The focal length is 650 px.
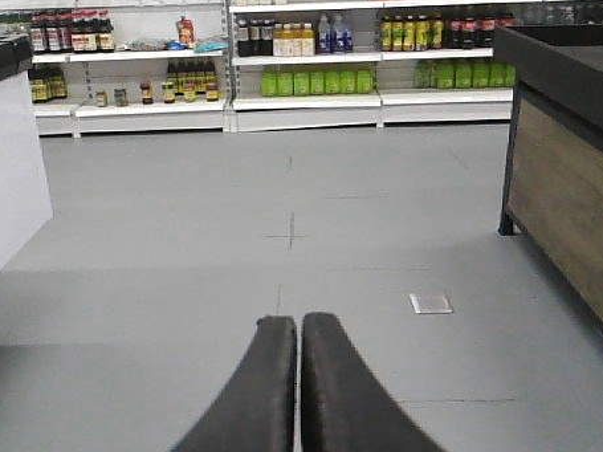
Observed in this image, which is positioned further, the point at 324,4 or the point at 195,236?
the point at 324,4

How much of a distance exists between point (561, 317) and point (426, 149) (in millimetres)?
1736

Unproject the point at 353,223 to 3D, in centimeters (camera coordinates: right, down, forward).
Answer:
(20.7, -1.0, 264.4)

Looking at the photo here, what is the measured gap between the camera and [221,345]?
1.874 m

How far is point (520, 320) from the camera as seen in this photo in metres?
1.947

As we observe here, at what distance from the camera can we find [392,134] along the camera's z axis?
3812mm

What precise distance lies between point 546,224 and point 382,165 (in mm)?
1353

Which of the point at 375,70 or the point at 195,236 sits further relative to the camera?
the point at 375,70

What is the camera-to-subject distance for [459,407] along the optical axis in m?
1.602

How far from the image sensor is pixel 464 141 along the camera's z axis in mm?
3651

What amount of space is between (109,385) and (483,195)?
1822 millimetres

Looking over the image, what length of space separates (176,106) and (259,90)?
0.558 meters

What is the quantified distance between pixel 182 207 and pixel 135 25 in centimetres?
181.1

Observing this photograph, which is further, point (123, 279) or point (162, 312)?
point (123, 279)

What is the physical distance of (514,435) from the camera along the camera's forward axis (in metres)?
1.511

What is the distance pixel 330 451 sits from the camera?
0.256ft

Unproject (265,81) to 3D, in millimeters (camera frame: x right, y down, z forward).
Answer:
(-225, -903, 4056)

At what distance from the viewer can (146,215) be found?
9.157 ft

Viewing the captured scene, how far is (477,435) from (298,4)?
2896 mm

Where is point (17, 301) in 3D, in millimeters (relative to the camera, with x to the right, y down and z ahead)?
(-922, 245, 2142)

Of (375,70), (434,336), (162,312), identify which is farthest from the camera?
(375,70)

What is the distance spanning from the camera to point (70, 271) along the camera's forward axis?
233.1cm

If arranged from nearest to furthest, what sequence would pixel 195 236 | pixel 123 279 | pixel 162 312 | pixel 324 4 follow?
pixel 162 312, pixel 123 279, pixel 195 236, pixel 324 4
